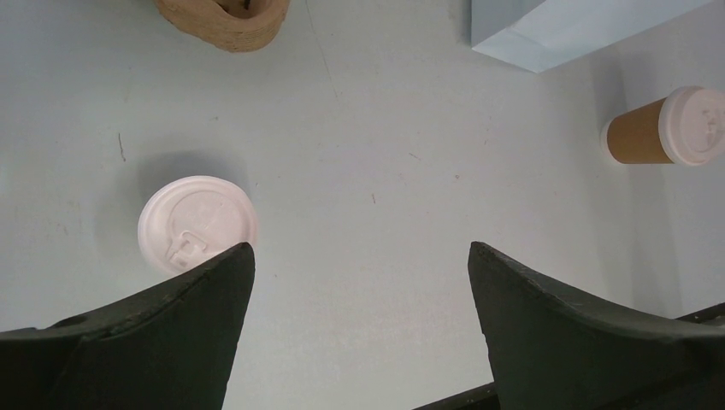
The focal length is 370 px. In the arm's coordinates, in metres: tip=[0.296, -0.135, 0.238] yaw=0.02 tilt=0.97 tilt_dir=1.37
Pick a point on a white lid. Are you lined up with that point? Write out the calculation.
White lid: at (197, 219)
Spot straight below the gripper: (294, 235)
Gap right in the image: about -0.085 m
Gap up in the image: about 0.015 m
Image right, in the arm's axes = (cos(yaw), sin(yaw)) = (cos(0.02), sin(0.02)) = (1.000, 0.020)
Image up, in the arm's axes = (-sin(yaw), cos(yaw)) = (-0.020, 1.000)
Move = gap right * image right + gap up * image up = -0.085 * (1.000, 0.020) + 0.015 * (-0.020, 1.000) = (-0.085, 0.013) m
New position = tip + move = (0.296, -0.135) + (-0.085, 0.013) = (0.211, -0.122) m
Length of the move = sqrt((-0.085)^2 + 0.013^2) = 0.086 m
Lined up (within 0.02 m)? 0.086 >= 0.02, so no
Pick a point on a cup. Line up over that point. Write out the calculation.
Cup: at (668, 132)
Spot straight below the gripper: (294, 235)
Gap right in the image: about 0.394 m
Gap up in the image: about 0.107 m
Image right, in the arm's axes = (cos(yaw), sin(yaw)) = (cos(0.02), sin(0.02)) = (1.000, 0.020)
Image up, in the arm's axes = (-sin(yaw), cos(yaw)) = (-0.020, 1.000)
Move = gap right * image right + gap up * image up = 0.394 * (1.000, 0.020) + 0.107 * (-0.020, 1.000) = (0.392, 0.115) m
New position = tip + move = (0.296, -0.135) + (0.392, 0.115) = (0.688, -0.020) m
Length of the move = sqrt(0.392^2 + 0.115^2) = 0.409 m
Lined up to begin with (within 0.02 m)? 0.409 >= 0.02, so no
